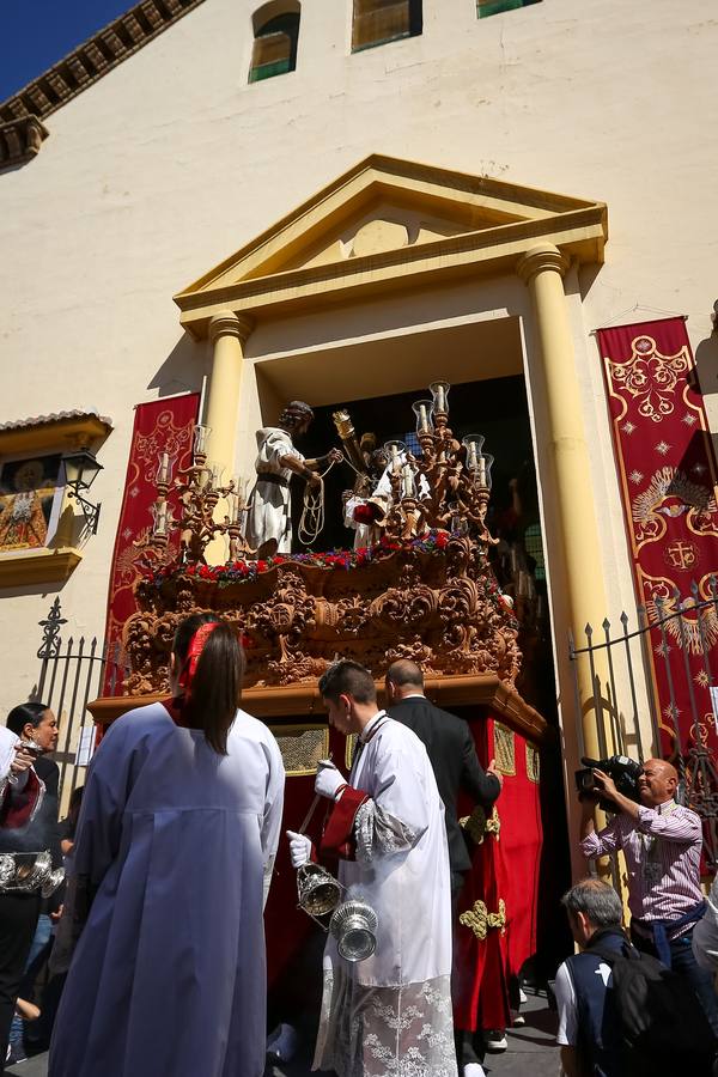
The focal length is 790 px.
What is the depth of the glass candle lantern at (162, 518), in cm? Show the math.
Edge pixels: (163, 500), (162, 538)
Real span ≈ 34.3 cm
Span in the image = √((163 − 162)² + (538 − 500)²) = 38 px
Distance = focal length × real span ÷ span in the image = 790 × 34.3 ÷ 38 = 713.1 cm
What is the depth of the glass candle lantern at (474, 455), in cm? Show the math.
Edge pixels: (474, 434), (469, 471)
Real span ≈ 30.6 cm
Span in the image = √((474 − 469)² + (471 − 434)²) = 37 px
Distance = focal length × real span ÷ span in the image = 790 × 30.6 ÷ 37 = 653.4 cm
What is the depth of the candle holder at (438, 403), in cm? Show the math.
Edge pixels: (439, 381), (441, 425)
Real span ≈ 35.0 cm
Span in the image = √((441 − 439)² + (425 − 381)²) = 44 px
Distance = focal length × real span ÷ span in the image = 790 × 35.0 ÷ 44 = 628.4 cm
